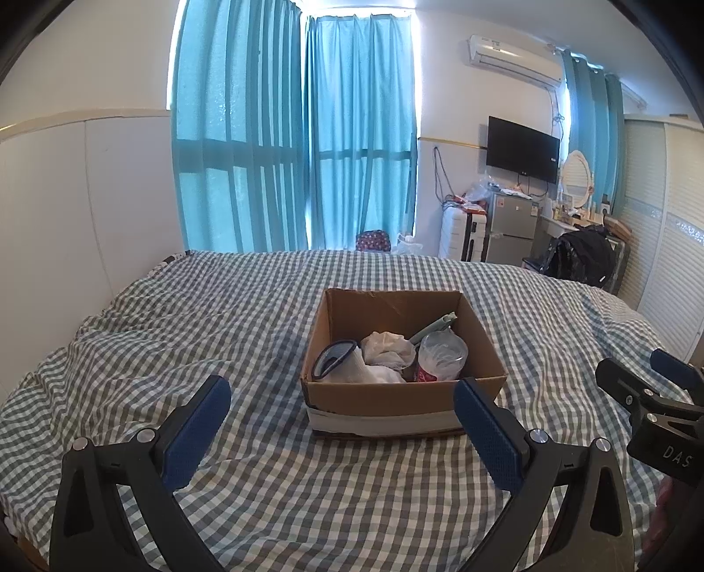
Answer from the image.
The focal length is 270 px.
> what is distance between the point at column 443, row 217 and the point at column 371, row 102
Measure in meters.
1.2 meters
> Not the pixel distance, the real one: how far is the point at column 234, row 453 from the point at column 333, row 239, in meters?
2.3 meters
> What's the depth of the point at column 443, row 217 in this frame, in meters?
2.0 meters
